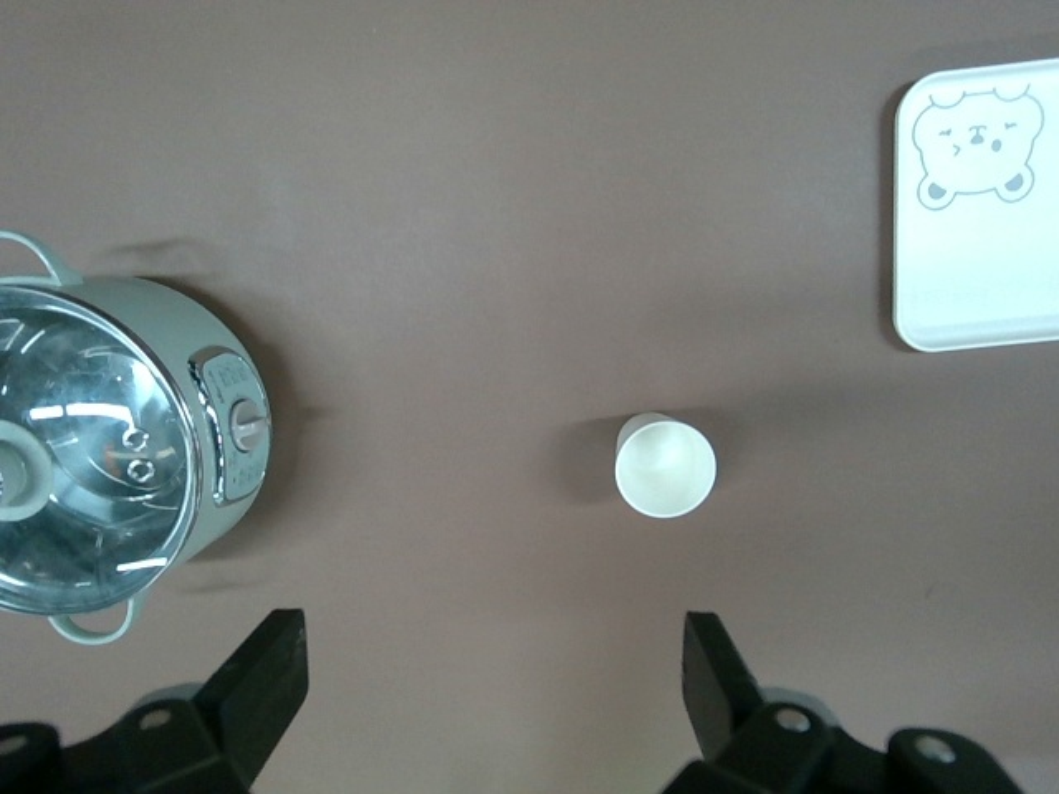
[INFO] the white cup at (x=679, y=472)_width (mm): 77
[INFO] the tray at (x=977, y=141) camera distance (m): 0.515
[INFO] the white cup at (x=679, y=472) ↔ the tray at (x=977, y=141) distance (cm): 36.1
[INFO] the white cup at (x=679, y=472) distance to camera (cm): 51.6
